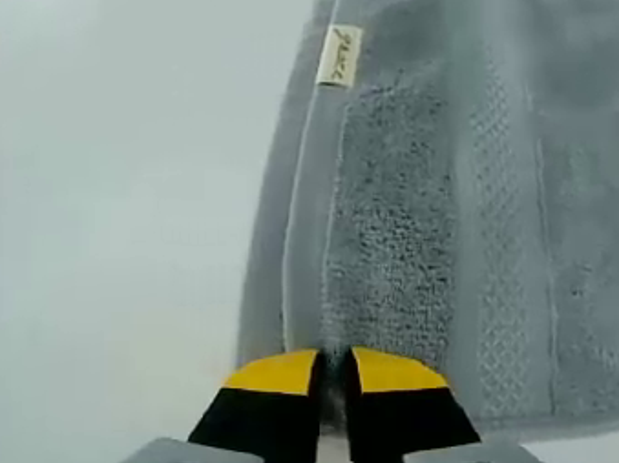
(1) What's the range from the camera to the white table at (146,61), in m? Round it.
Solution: 0.18
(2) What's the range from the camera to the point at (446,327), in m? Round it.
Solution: 0.12
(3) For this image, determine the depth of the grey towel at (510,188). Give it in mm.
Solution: 138
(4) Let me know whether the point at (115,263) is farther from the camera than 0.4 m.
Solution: no
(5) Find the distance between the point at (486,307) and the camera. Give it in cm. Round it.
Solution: 13
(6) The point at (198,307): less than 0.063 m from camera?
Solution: no
